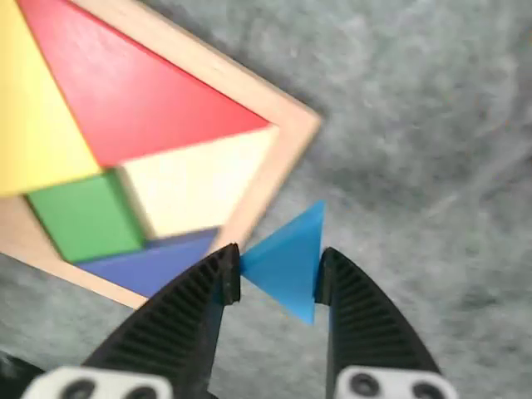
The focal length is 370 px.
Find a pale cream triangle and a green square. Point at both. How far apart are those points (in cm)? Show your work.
Pale cream triangle: pixel (200, 187), depth ≈ 15.3 cm
Green square: pixel (84, 216), depth ≈ 15.3 cm
Gap in the image plane ≈ 4.8 cm
Depth gap = 15.3 − 15.3 = 0.0 cm
Distance = √(gap in the image plane² + depth gap²) = √(4.8² + 0.0²) = 4.8 cm
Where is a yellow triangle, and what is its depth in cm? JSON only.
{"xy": [37, 125], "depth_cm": 13.6}
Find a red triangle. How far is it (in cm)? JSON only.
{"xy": [134, 92], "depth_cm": 13.1}
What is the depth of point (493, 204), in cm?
15.8
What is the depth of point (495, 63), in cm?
13.1
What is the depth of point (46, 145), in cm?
14.0
